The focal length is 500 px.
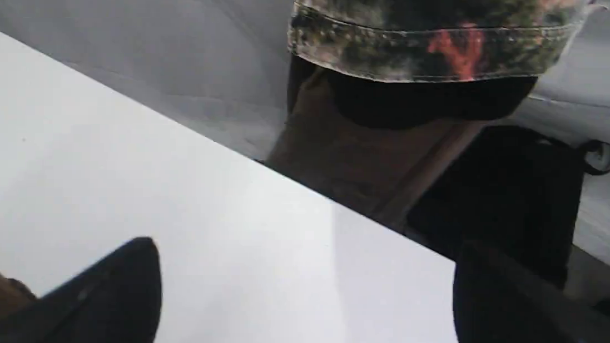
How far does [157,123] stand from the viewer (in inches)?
20.52

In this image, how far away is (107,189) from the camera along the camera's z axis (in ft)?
1.572

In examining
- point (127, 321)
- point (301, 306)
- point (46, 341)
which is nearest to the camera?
point (46, 341)

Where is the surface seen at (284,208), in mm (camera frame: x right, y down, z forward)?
(-19, 35, 478)

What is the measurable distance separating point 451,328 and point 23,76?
19.55 inches

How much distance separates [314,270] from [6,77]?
0.387 metres

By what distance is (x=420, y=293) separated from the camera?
0.443 meters

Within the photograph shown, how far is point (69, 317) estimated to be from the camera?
0.262 feet

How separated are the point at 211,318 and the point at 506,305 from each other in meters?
0.363

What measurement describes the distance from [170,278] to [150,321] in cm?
34.0

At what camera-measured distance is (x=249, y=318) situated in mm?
425

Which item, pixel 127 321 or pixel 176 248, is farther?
pixel 176 248

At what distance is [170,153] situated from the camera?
1.650ft

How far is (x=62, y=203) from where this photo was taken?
0.469 m

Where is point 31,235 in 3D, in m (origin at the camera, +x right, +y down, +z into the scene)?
(-0.240, 0.057, 0.452)

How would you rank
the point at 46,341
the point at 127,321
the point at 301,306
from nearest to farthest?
the point at 46,341 → the point at 127,321 → the point at 301,306

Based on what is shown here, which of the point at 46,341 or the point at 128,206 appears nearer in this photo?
the point at 46,341

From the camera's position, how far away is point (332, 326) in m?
0.425

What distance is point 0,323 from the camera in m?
0.077

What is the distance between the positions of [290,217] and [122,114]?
0.210m

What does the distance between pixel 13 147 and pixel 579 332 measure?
534 mm

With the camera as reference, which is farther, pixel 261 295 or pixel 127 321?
pixel 261 295

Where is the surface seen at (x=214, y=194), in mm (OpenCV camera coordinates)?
(-86, 22, 482)
